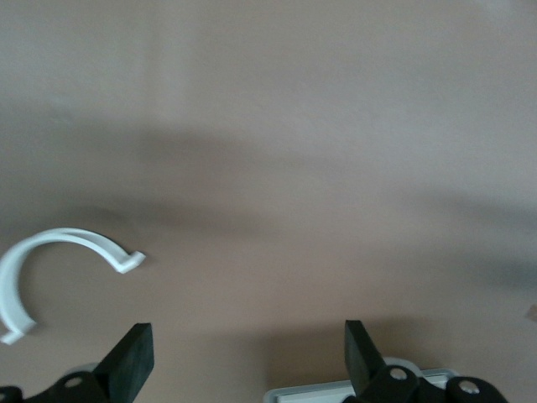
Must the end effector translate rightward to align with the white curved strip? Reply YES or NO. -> NO.
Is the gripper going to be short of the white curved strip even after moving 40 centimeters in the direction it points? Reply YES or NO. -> NO.
